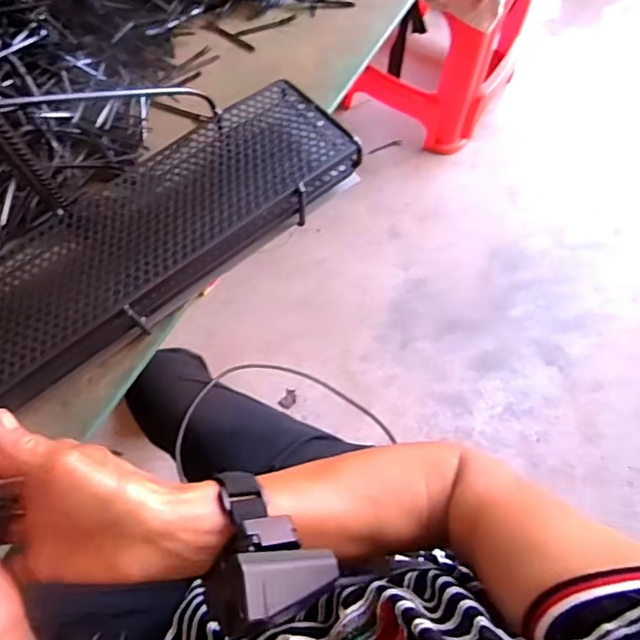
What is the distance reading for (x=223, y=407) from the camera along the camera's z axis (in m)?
0.63

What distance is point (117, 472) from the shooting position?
0.29m

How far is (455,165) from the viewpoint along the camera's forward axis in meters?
1.26

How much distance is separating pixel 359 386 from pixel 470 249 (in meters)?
0.38

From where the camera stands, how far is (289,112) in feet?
2.00

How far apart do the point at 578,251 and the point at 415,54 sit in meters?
0.54

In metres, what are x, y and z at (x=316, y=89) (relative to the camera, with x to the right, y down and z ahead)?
(-0.005, -0.307, 0.710)

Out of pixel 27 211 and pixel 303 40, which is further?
pixel 303 40

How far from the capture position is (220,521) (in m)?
0.31

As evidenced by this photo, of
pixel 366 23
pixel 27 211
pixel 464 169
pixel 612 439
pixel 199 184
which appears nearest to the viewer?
pixel 199 184

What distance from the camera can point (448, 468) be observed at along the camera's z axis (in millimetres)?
375

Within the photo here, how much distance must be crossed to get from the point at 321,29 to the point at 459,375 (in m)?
0.69

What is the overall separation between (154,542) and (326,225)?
1001 millimetres

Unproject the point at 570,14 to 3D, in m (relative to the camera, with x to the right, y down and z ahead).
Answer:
(0.640, -0.781, 1.380)

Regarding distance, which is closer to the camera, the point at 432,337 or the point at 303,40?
the point at 303,40

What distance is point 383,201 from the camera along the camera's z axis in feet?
4.08

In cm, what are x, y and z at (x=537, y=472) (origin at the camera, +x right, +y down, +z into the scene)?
(42.6, 29.8, 113.0)

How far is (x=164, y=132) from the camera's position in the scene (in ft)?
2.25

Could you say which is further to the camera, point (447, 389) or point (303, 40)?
point (447, 389)

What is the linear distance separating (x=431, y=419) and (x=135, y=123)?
77.7 cm

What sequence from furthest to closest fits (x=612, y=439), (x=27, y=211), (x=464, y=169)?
(x=464, y=169), (x=612, y=439), (x=27, y=211)

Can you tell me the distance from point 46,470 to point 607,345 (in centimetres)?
112.1

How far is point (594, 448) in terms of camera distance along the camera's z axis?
1.09 m
